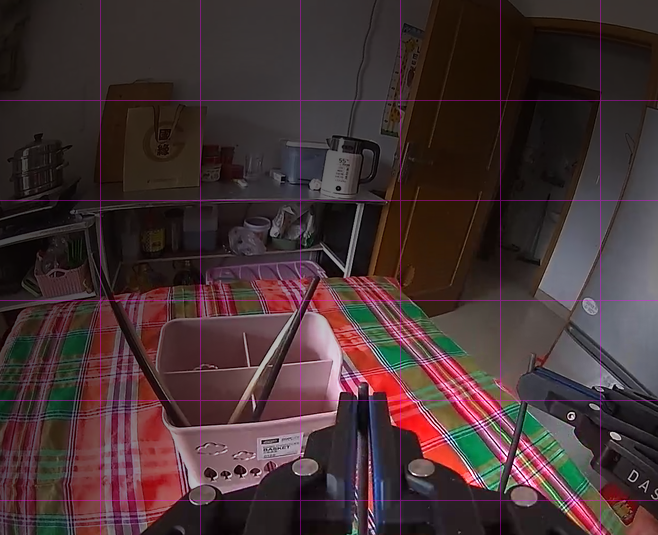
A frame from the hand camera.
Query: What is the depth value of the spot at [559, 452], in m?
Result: 0.314
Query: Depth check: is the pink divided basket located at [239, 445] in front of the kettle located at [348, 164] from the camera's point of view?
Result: Yes
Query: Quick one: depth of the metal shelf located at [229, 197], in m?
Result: 1.113
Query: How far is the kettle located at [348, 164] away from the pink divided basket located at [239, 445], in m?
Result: 1.132
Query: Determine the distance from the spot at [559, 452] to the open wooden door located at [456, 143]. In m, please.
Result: 1.415
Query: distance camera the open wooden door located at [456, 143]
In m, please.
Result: 1.416
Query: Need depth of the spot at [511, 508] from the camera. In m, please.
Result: 0.051
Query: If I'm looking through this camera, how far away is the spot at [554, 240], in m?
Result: 2.427
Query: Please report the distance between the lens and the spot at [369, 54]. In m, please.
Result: 1.463
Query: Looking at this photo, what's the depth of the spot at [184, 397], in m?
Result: 0.238
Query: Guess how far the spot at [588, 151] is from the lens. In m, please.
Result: 2.011
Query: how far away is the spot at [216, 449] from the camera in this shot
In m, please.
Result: 0.223
